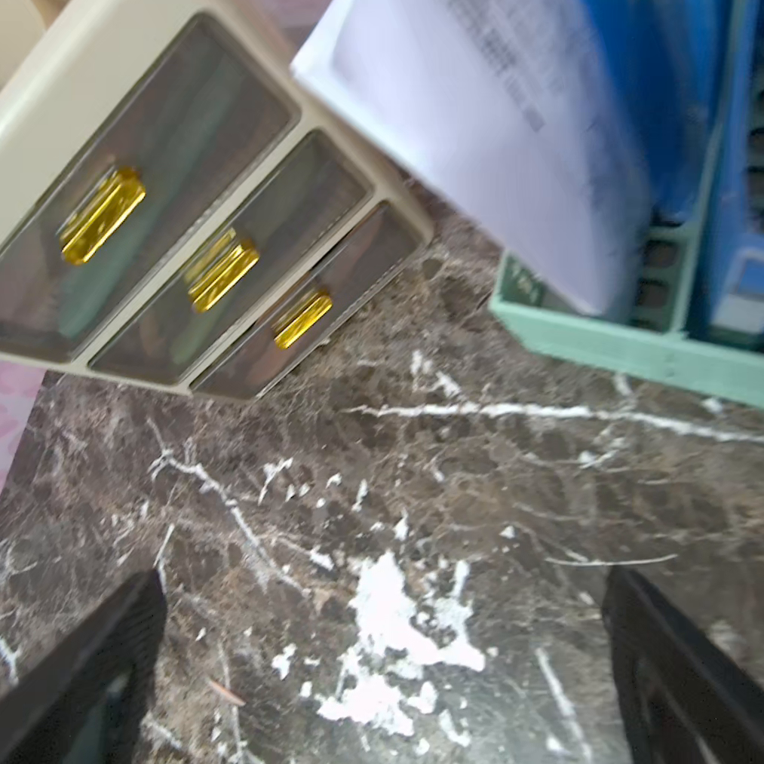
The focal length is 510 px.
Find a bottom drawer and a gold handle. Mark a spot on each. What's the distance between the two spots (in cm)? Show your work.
Bottom drawer: pixel (366, 256), depth ≈ 34.5 cm
Gold handle: pixel (115, 196), depth ≈ 21.2 cm
Gap across the image ≈ 10.3 cm
Depth gap = 34.5 − 21.2 = 13.3 cm
Total distance = √(gap across the image² + depth gap²) = √(10.3² + 13.3²) = 16.8 cm
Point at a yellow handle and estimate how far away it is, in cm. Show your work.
Pixel: (216, 281)
Opposite edges: (190, 298), (248, 239)
Apparent size = √((248 − 190)² + (298 − 239)²) = 83 px
Physical size ≈ 4.6 cm
Depth = focal length × physical size ÷ apparent size = 510 × 4.6 ÷ 83 = 28.3 cm
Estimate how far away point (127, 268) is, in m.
0.25
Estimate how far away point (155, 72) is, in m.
0.19
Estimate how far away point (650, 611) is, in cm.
8.1
